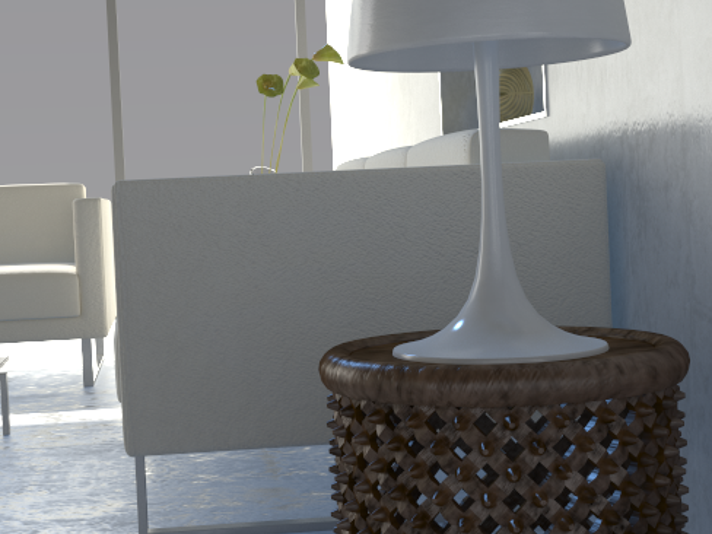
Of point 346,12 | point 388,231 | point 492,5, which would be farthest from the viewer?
point 346,12

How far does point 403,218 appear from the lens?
209 centimetres

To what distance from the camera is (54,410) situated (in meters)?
3.55

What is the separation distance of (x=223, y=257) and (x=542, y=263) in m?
0.52

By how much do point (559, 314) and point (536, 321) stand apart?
0.55 metres

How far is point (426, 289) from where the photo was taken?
82.6 inches

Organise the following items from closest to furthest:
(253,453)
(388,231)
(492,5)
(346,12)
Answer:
(492,5)
(388,231)
(253,453)
(346,12)

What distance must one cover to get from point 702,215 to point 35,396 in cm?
252

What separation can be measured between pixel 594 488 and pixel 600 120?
36.8 inches

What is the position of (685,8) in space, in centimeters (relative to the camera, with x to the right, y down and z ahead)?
(46, -37, 186)

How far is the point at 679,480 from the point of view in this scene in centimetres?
157

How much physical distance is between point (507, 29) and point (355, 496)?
0.57 metres

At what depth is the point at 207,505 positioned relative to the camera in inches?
92.6

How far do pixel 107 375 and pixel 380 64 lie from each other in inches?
109

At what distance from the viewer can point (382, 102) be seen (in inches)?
170

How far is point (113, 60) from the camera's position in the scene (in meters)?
6.46

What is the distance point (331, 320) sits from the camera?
6.81ft

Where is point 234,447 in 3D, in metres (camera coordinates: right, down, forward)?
(-0.20, 0.29, 2.06)

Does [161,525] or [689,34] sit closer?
[689,34]

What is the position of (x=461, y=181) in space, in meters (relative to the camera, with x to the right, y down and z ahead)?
(0.17, -0.14, 2.10)

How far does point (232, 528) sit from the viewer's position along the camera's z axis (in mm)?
2122

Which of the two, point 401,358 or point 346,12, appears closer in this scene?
point 401,358

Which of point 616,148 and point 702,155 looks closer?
point 702,155
